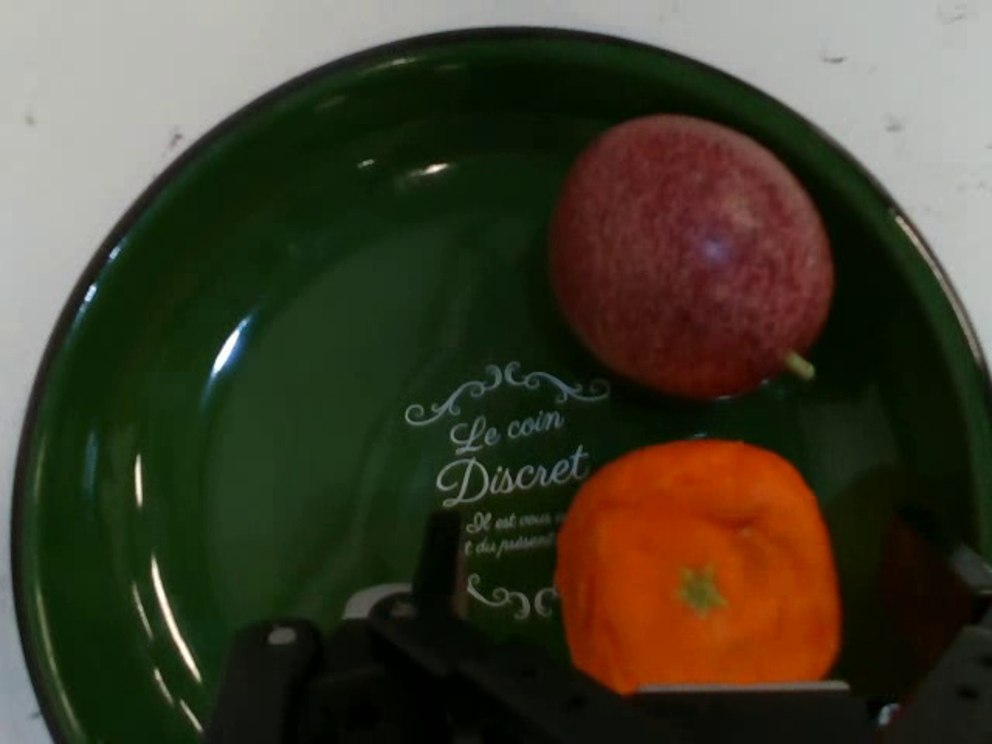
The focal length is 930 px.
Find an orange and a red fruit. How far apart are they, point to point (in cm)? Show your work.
Orange: pixel (698, 568), depth ≈ 18.3 cm
Red fruit: pixel (692, 256), depth ≈ 19.1 cm
Difference across the image ≈ 6.2 cm
Depth difference = 19.1 - 18.3 = 0.8 cm
Distance = √(difference across the image² + depth difference²) = √(6.2² + 0.8²) = 6.3 cm
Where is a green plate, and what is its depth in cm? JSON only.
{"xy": [278, 389], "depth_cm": 25.1}
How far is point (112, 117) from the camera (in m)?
0.280
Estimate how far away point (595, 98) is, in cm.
24.0
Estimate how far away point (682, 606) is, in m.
0.182
